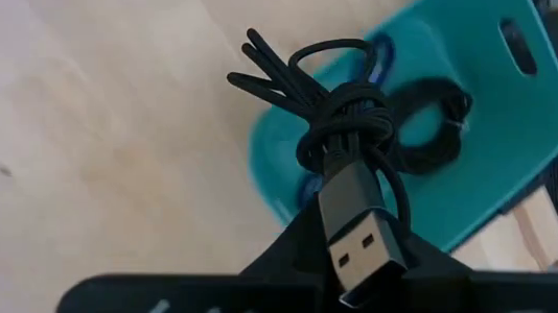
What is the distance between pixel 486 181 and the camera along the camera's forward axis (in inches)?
9.17

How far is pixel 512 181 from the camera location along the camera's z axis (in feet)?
0.726

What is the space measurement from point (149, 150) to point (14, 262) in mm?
121

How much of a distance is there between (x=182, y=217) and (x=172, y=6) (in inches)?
5.98

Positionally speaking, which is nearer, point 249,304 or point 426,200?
point 249,304

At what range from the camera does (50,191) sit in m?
0.242

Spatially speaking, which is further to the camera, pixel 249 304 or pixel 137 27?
pixel 137 27

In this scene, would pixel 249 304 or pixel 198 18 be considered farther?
pixel 198 18

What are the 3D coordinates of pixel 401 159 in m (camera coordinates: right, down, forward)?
(0.095, 0.002, 0.256)

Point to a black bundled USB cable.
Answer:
[340, 114]

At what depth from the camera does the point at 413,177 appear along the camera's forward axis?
272mm

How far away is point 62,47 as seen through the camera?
227mm

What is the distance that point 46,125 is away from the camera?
0.768ft

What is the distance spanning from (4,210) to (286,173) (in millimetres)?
195

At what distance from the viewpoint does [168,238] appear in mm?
262

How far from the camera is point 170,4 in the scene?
232mm

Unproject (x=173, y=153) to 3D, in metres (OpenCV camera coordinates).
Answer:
(-0.076, -0.002, 0.251)

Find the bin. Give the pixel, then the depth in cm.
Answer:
(486, 72), 25.0 cm

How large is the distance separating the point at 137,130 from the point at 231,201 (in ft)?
0.280
